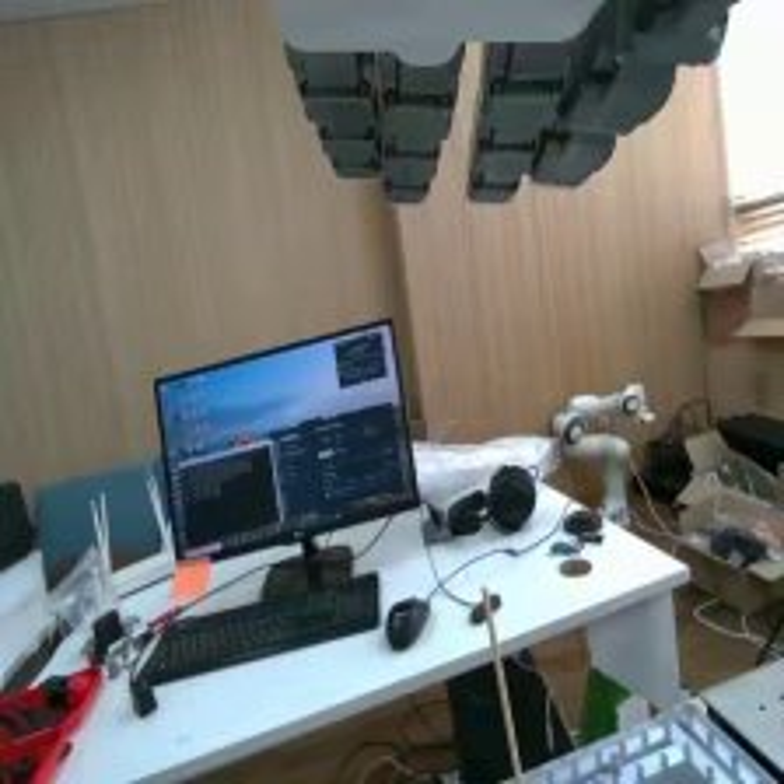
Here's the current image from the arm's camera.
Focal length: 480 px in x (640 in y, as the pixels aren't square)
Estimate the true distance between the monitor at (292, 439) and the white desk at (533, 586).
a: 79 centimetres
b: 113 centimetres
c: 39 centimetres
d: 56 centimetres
d
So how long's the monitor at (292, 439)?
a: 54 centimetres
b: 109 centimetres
a
